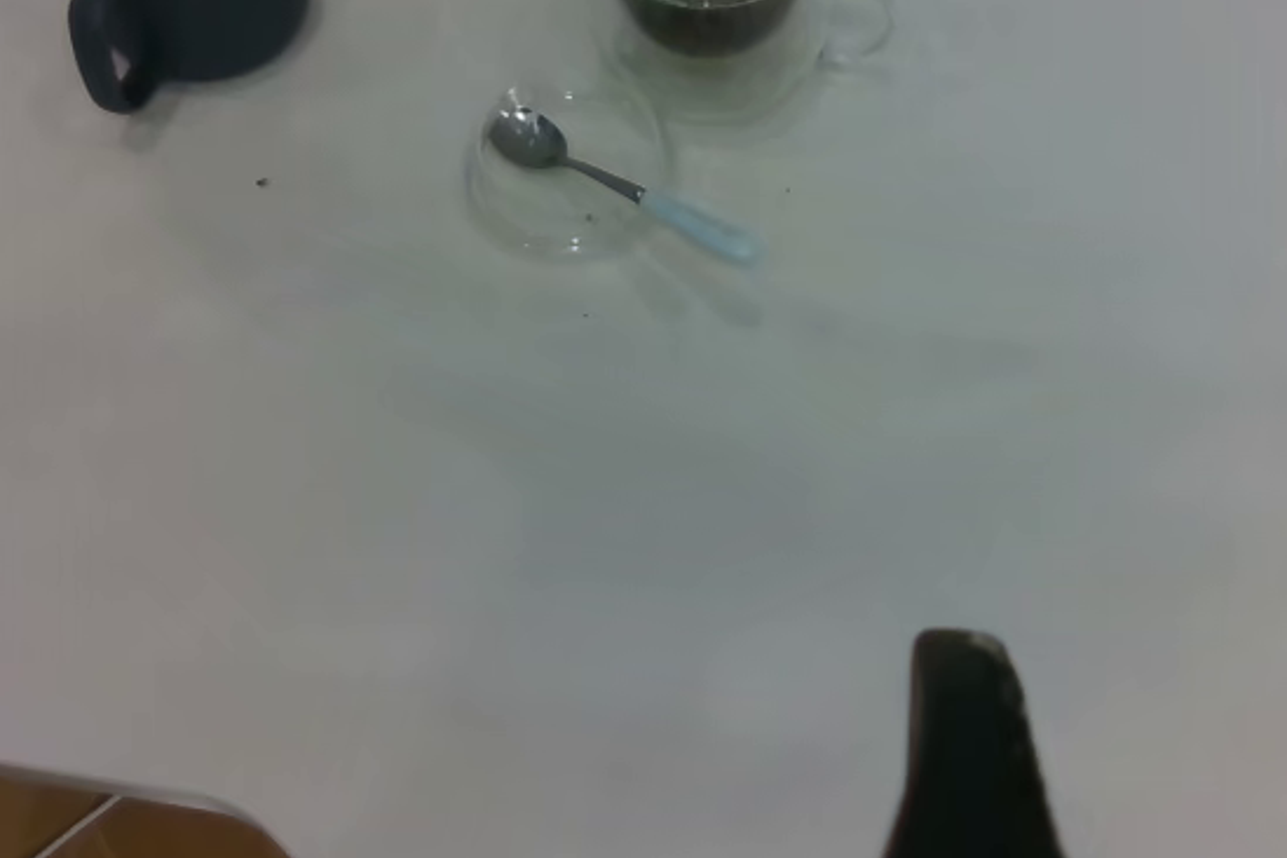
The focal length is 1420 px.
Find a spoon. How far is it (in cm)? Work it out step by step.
Position in the image: (521, 132)
Endpoints: (490, 117), (746, 264)
Size in the image = sqrt((746 - 490)^2 + (264 - 117)^2) = 295 px
True size: about 12.5 cm
Depth = focal length * true size / size in the image = 1420 * 12.5 / 295 = 60.2 cm
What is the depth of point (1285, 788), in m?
0.458
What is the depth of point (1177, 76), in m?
0.617
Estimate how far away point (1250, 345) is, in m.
0.546
